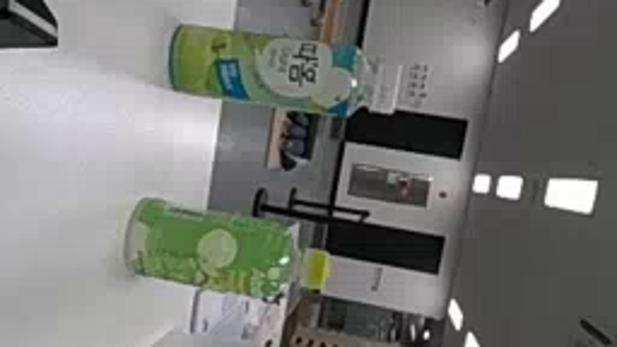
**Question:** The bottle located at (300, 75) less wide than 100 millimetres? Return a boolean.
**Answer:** True

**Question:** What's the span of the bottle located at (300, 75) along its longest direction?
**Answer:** About 181 millimetres.

